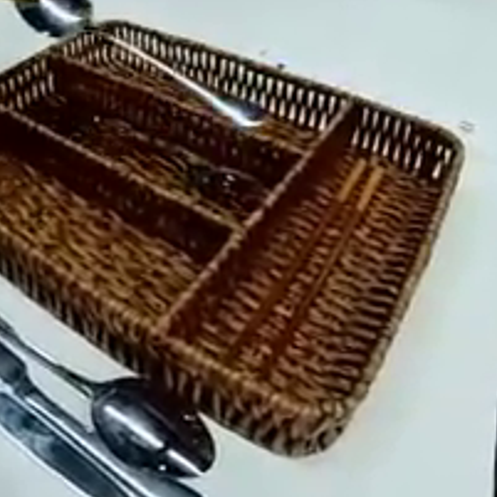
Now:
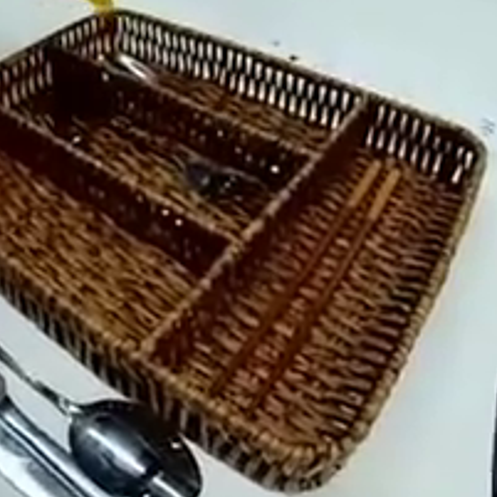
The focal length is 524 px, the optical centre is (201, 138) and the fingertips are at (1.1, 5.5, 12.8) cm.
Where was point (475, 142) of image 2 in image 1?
[454, 140]
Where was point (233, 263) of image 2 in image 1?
[237, 249]
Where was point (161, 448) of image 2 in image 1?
[176, 422]
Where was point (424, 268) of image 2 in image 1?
[408, 254]
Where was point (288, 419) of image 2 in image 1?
[291, 390]
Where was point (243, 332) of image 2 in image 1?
[247, 314]
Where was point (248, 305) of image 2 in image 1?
[250, 289]
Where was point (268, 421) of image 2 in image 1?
[273, 392]
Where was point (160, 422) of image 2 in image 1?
[174, 397]
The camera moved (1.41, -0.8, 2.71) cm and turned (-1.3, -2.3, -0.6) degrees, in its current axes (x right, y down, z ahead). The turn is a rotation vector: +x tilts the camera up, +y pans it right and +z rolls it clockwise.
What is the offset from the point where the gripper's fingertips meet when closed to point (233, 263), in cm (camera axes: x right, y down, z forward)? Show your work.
In image 1: (237, 249)
Lens distortion: small
With the camera's turn undone = (237, 249) rotated by (1.3, 2.3, 0.6) degrees = (257, 237)
Parallax in y = 237 - 263 = -26 px
Pixels from centre = 237 - 138 = 99 px
Depth = (focal length * move down - pixels from centre * move ahead) / parallax = (524 * (-0.8) - 99 * 2.71) / (-26) = (-419.2 - 268.29) / (-26) = -687.49 / (-26) = 26.4 cm
Right of the camera = (x - centre x) * depth / focal length = (233 - 201) * 26.4 / 524 = 1.6 cm
Down from the camera = (y - centre y) * depth / focal length = (263 - 138) * 26.4 / 524 = 6.3 cm
Offset = (right, down, depth) - fingertips = (1.6, 6.3, 26.4) - (1.1, 5.5, 12.8) = (0.5, 0.8, 13.6) cm
If I closed now, would that point be between the fingertips? no
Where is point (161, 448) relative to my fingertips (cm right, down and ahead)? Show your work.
In image 1: (176, 422)
Lens distortion: too large to triangulate
Estimated depth ≈ 21.6 cm
Right of the camera ≈ -1.9 cm
Down from the camera ≈ 14.7 cm
Offset = (right, down, depth) - fingertips = (-1.9, 14.7, 21.6) - (1.1, 5.5, 12.8) = (-3.0, 9.2, 8.8) cm
If I closed now, would that point be between the fingertips? no
